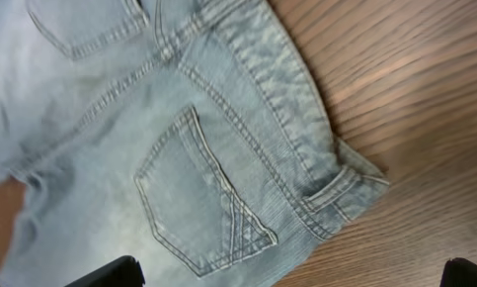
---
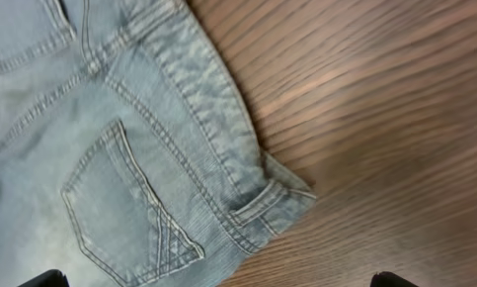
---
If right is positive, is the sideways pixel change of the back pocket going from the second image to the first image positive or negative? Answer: Positive
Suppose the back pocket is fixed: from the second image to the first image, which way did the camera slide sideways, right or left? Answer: Left
